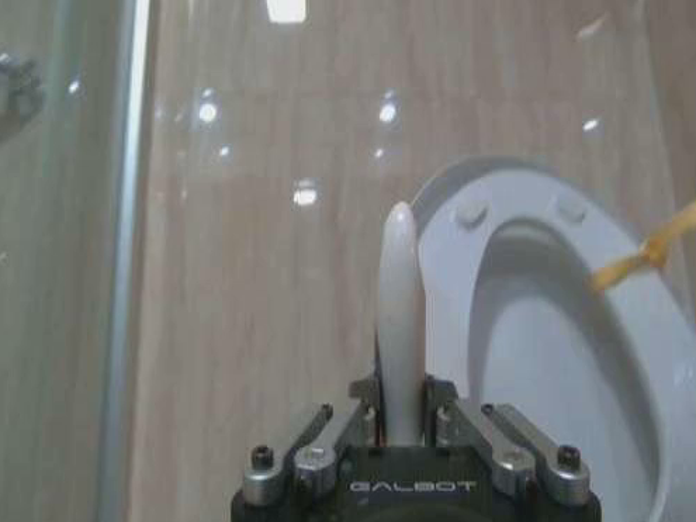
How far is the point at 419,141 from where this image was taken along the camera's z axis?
36.33 inches

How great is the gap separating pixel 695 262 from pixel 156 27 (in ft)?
3.604

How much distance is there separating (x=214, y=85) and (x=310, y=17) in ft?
0.732

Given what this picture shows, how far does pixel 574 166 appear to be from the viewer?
3.026 feet

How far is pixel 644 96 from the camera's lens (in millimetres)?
944

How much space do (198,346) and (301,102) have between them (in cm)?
40.3

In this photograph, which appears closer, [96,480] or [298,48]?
[96,480]

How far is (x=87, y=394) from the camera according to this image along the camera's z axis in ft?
2.374

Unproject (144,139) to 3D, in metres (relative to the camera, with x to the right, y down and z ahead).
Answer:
(-0.367, -0.164, 0.856)

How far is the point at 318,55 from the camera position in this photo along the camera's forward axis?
95.0 centimetres

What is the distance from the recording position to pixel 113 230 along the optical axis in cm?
78.9

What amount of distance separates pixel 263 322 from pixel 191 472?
21.4 cm

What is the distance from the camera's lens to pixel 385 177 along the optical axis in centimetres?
90.3

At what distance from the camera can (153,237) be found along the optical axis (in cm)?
85.9

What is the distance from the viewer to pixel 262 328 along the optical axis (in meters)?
0.831

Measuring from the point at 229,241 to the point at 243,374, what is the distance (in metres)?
0.186

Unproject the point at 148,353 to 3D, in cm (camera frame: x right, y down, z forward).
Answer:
(-34.1, 12.0, 81.6)

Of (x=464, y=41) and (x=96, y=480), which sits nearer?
(x=96, y=480)

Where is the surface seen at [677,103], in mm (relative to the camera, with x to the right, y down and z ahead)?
(674, -242, 883)

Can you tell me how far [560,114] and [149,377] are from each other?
88.8 centimetres
